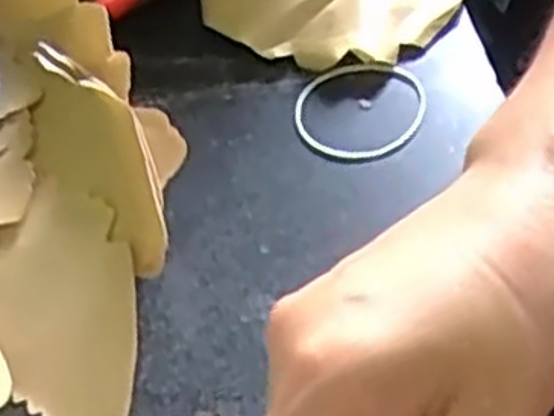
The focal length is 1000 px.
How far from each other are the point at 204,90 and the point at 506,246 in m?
0.210

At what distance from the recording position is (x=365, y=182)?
385 mm

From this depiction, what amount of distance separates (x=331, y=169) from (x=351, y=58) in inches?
2.23

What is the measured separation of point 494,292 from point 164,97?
0.222 meters

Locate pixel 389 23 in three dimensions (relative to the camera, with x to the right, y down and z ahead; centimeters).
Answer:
(4.9, -8.1, 43.2)

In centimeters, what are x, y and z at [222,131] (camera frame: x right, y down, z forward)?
(-2.2, -3.1, 41.0)

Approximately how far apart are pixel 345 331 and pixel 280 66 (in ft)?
0.685

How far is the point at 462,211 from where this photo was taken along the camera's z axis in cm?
27.0

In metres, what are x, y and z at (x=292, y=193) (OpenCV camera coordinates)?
(0.006, -0.006, 0.382)

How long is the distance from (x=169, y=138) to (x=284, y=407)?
0.153 meters

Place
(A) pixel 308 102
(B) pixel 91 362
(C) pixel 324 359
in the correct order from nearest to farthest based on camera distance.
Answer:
(C) pixel 324 359 → (B) pixel 91 362 → (A) pixel 308 102

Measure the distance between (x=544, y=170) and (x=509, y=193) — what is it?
1.1 centimetres

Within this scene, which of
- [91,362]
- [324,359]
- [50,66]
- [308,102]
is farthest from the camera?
[308,102]

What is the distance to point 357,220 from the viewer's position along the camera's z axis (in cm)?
37.2

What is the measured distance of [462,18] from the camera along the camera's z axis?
442mm

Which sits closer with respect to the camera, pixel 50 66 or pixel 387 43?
pixel 50 66

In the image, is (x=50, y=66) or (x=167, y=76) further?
(x=167, y=76)

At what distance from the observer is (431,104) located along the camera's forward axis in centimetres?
40.7

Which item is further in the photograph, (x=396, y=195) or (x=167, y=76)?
(x=167, y=76)

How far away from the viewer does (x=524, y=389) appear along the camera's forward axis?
24.1 centimetres

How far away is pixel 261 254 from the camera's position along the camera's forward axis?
365 mm

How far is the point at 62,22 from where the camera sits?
394mm

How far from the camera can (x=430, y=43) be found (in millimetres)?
433
